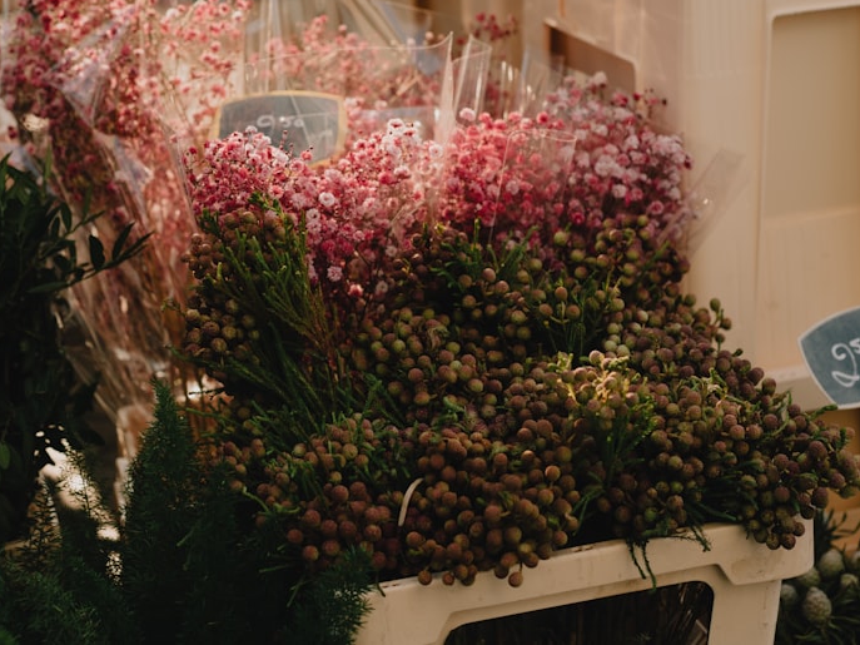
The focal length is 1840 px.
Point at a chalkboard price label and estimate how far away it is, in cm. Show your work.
Position in the image: (288, 120)
Edges: (217, 112), (344, 127)
Size in the image = sqrt((344 - 217)^2 + (127 - 112)^2) = 128 px
Physical size: about 8.6 cm
Distance = focal length * physical size / size in the image = 1840 * 8.6 / 128 = 123.6 cm
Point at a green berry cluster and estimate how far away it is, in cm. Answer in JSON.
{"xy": [496, 401], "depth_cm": 106.5}
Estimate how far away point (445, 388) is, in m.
1.077
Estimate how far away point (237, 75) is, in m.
1.301
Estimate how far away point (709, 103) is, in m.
1.249
